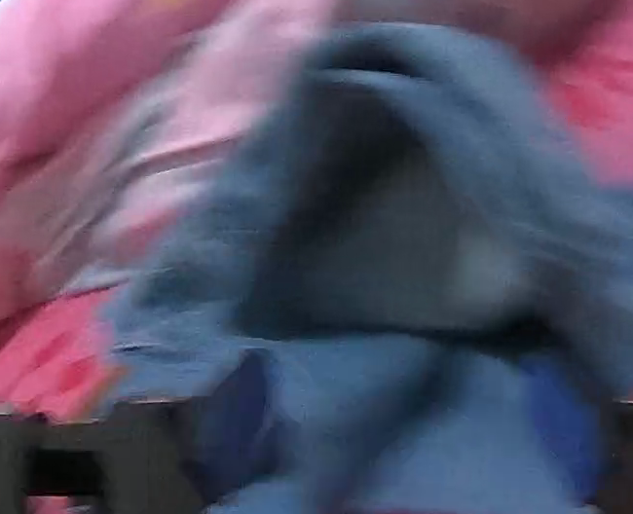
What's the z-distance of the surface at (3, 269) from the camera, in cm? 69.3 cm
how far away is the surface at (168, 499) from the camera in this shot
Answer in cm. 7.5 cm
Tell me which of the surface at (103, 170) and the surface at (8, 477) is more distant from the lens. The surface at (103, 170)
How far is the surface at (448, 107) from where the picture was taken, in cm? 19.0 cm
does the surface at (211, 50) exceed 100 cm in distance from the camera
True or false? False
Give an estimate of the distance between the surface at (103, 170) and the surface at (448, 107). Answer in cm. 49.5 cm
